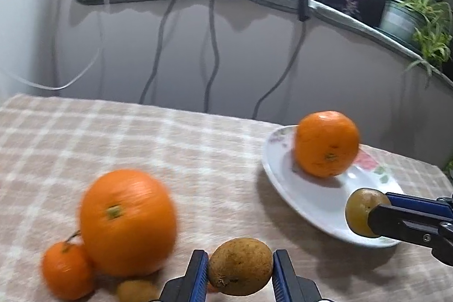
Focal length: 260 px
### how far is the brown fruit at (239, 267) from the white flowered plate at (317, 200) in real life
Approx. 0.177 m

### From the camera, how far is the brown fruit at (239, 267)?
Approx. 0.106 m

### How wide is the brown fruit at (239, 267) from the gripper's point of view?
Approx. 0.028 m

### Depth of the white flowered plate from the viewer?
Approx. 0.262 m

